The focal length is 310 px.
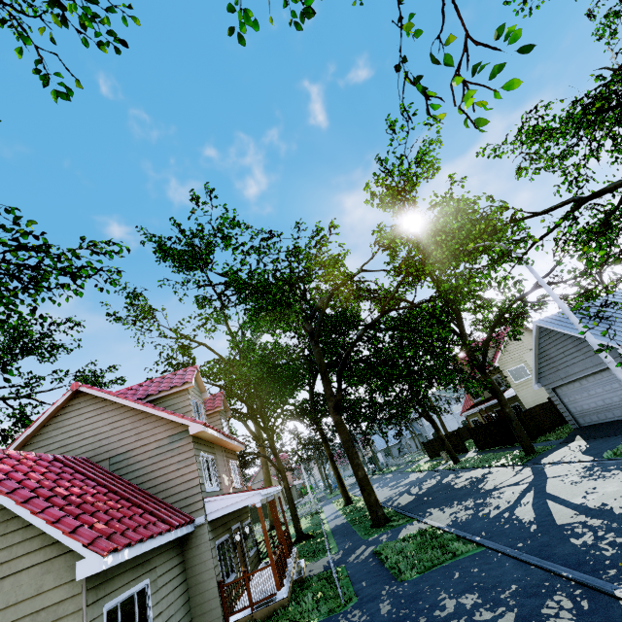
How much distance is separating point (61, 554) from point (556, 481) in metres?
16.1

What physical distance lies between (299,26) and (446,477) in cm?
2714

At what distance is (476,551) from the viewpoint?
909 centimetres

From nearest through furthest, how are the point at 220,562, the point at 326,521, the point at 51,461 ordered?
1. the point at 51,461
2. the point at 220,562
3. the point at 326,521

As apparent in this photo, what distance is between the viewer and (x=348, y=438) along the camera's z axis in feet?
59.2

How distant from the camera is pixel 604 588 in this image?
5508 millimetres

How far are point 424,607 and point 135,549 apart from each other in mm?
6653

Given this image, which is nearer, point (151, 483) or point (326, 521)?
point (151, 483)

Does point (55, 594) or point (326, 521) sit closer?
point (55, 594)

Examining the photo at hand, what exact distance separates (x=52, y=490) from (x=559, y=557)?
39.5 ft

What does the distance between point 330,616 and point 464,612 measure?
3861 mm

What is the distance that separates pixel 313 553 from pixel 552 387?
56.0ft

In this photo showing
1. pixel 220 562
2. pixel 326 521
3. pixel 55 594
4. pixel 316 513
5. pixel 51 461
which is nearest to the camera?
pixel 55 594

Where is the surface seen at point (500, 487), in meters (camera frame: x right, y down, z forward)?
(8.98, 8.38, 14.78)

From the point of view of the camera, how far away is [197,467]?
37.5ft

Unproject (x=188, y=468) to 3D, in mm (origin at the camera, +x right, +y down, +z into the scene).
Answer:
(-4503, 5784, 11391)

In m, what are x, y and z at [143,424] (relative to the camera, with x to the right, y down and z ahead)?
(-6.53, 4.41, 12.11)

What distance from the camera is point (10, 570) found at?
6.11m

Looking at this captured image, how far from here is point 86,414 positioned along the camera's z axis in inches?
484

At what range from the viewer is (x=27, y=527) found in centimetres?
645

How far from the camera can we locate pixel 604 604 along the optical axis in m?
5.20

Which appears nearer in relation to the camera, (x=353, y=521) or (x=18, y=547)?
(x=18, y=547)

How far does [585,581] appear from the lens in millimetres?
5887
